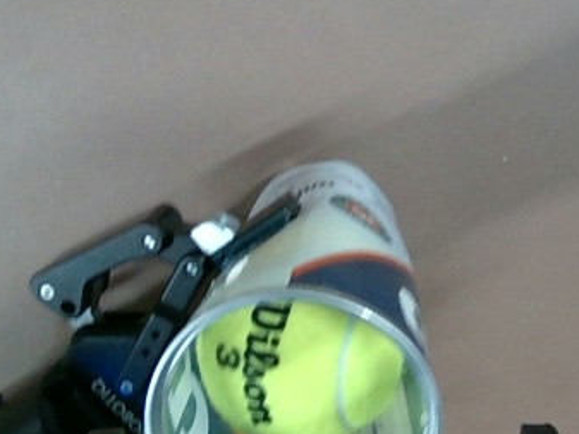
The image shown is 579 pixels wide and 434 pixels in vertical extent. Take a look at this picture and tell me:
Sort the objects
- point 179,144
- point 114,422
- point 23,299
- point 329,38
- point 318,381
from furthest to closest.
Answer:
point 23,299 > point 179,144 > point 329,38 > point 114,422 > point 318,381

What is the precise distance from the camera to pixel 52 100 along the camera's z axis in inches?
14.09

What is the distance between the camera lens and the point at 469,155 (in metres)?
0.356

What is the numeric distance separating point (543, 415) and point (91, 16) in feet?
1.151

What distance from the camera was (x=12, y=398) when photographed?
23.8cm

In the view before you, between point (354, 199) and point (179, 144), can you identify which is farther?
point (179, 144)

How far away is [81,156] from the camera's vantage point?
367 millimetres

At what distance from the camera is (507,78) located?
0.341 m

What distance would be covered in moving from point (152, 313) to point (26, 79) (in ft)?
0.544

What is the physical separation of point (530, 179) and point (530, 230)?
0.101 ft

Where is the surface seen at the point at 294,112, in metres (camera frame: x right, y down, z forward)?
(0.003, -0.056, 0.353)

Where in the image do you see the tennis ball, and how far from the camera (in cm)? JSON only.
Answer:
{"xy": [289, 374], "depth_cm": 20.3}

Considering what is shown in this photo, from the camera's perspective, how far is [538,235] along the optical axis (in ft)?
1.211

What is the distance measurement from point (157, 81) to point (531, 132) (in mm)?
201

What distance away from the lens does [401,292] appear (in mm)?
201

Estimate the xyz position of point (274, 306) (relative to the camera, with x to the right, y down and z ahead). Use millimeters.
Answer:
(-4, 26, 195)

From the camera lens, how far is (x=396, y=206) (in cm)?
36.8

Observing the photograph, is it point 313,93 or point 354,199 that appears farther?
point 313,93
